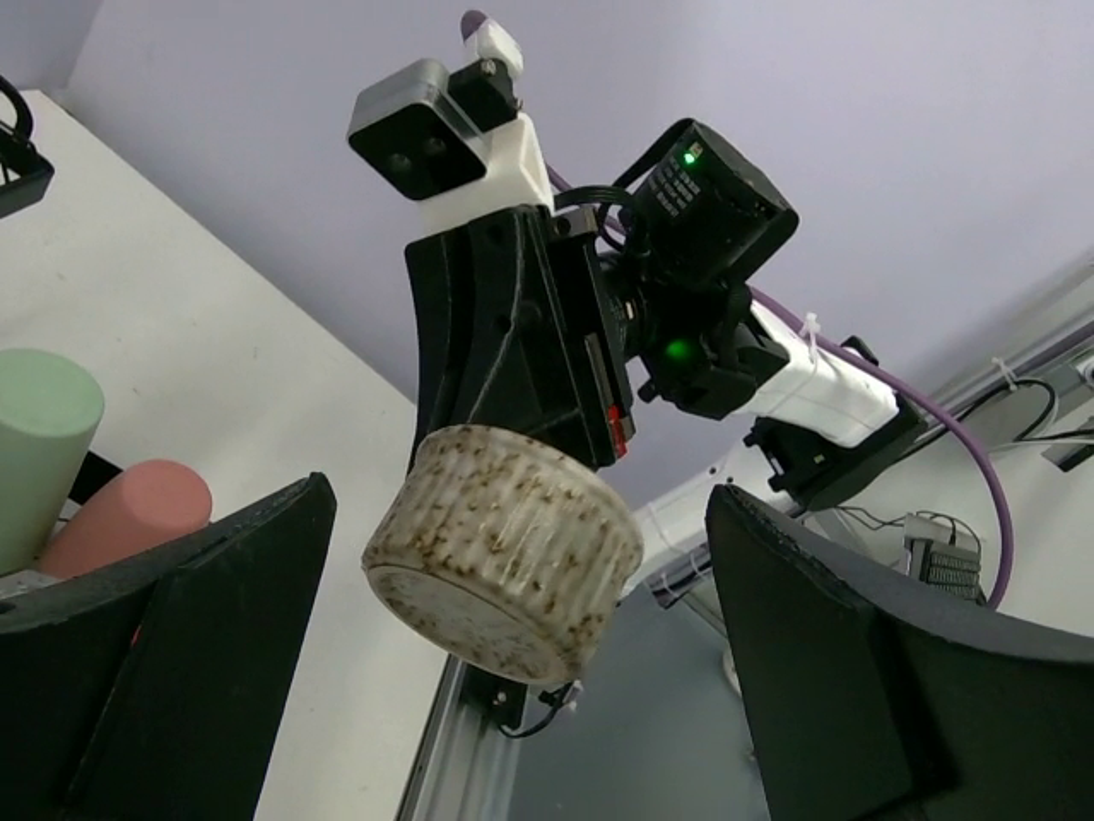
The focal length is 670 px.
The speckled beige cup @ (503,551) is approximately 63 millimetres in width.
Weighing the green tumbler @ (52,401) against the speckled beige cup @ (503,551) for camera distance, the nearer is the speckled beige cup.
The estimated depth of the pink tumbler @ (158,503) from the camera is 390 millimetres.
